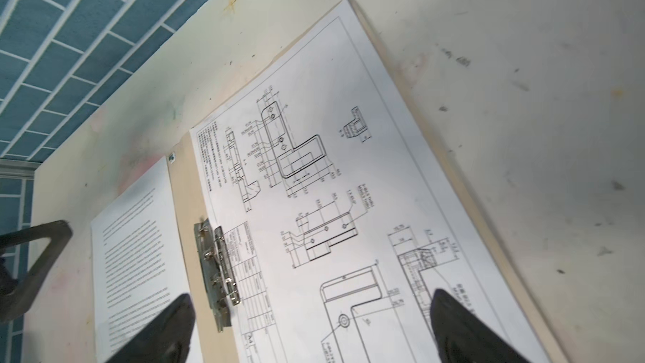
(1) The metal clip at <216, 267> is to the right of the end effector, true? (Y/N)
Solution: N
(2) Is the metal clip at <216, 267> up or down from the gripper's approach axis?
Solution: down
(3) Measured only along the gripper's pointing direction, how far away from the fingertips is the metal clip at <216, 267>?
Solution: 114 mm
